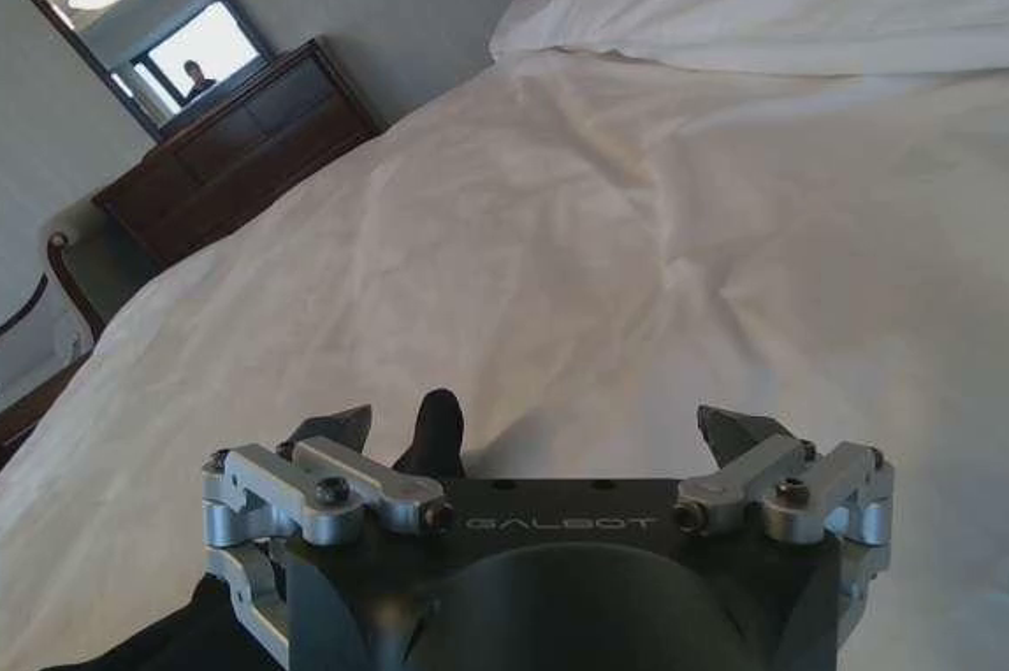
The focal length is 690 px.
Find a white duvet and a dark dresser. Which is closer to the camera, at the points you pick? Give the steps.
White duvet: at (595, 243), depth ≈ 49.9 cm
Dark dresser: at (294, 116), depth ≈ 291.3 cm
Compare the depths: 49.9 < 291.3
Closer: white duvet
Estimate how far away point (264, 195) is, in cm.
300.5
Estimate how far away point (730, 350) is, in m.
0.307
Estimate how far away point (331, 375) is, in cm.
56.5
